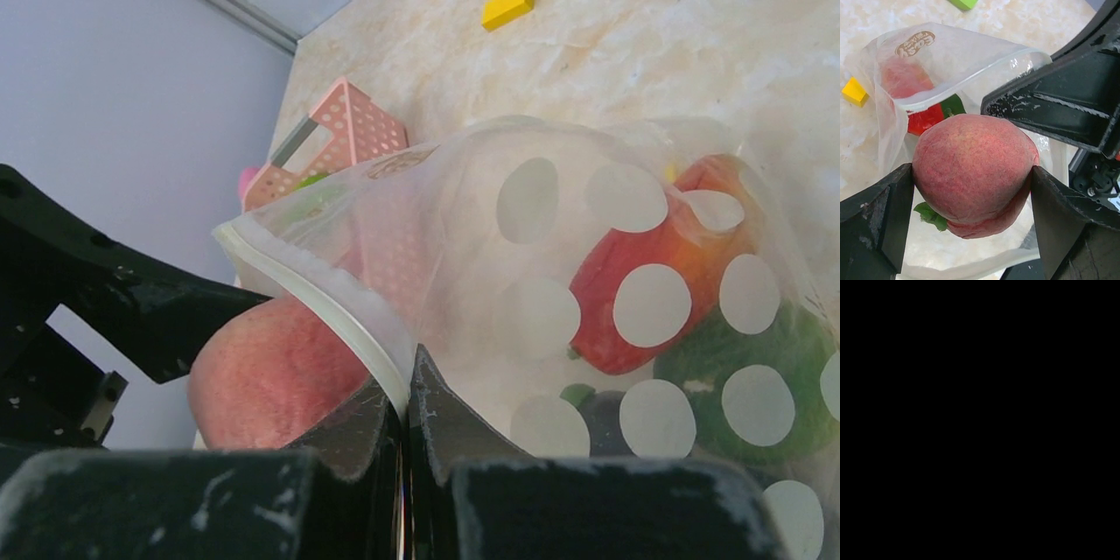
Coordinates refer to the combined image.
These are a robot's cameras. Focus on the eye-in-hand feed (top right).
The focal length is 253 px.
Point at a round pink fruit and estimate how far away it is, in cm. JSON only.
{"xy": [975, 154], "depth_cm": 12.3}
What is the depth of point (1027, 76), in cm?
16.0
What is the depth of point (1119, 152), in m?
0.15
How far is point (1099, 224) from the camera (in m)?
0.06
